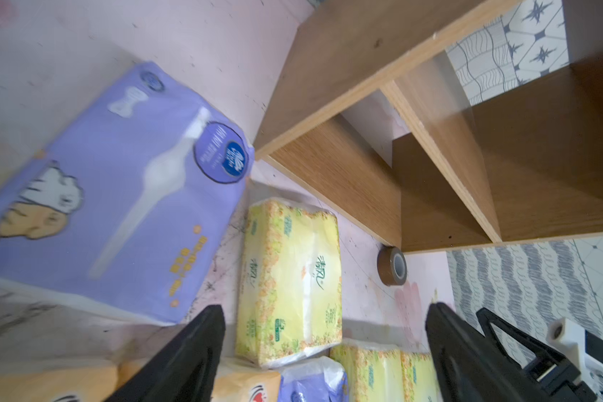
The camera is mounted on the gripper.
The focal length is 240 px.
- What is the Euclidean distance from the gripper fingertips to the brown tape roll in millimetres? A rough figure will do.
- Close to 325 mm.
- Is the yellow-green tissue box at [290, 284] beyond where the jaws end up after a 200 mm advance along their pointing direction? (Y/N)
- N
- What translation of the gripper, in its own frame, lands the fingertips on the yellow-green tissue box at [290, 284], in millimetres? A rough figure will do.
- You'd move 32 mm left, 87 mm down and 92 mm forward.
